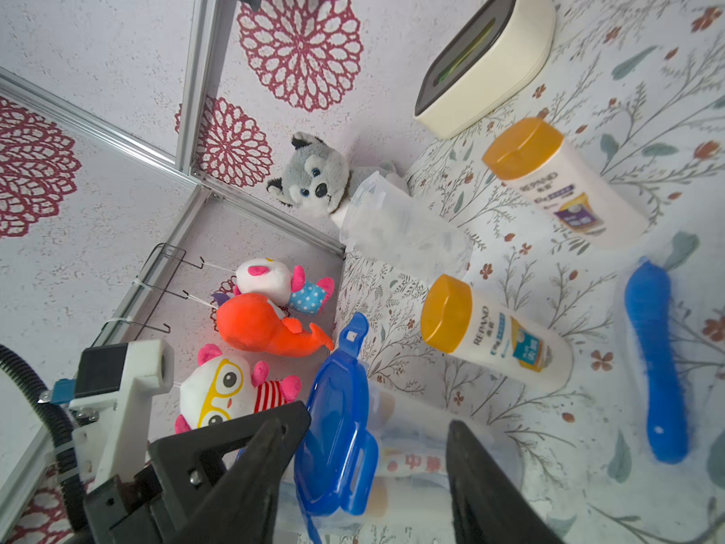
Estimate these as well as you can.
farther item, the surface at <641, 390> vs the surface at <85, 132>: The surface at <85, 132>.
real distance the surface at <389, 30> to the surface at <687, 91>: 41.2 cm.
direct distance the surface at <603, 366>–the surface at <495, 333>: 8.2 cm.
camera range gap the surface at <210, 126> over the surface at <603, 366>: 44.0 cm.
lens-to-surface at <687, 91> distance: 21.4 cm.
